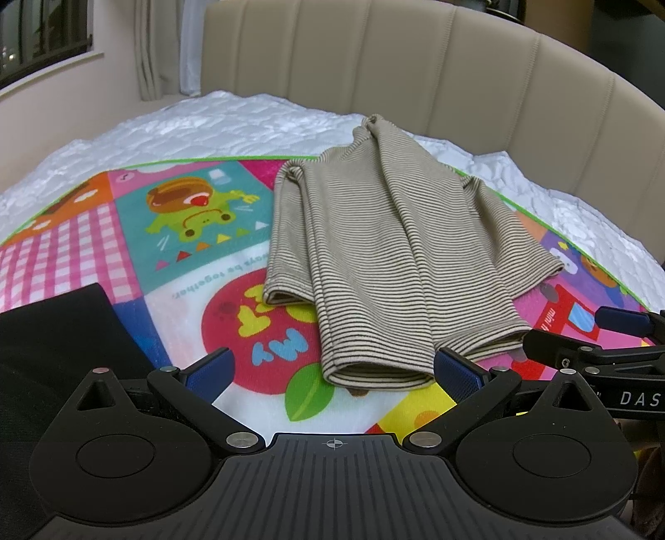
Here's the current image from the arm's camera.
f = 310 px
| the white quilted bed cover at pixel (187, 125) z distance from camera | 55.3 cm. |
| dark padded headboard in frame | No. |
| pixel of the brightly printed cartoon play mat | (175, 266) |
| depth reading for the spot at (496, 174) | 49.7 cm. |
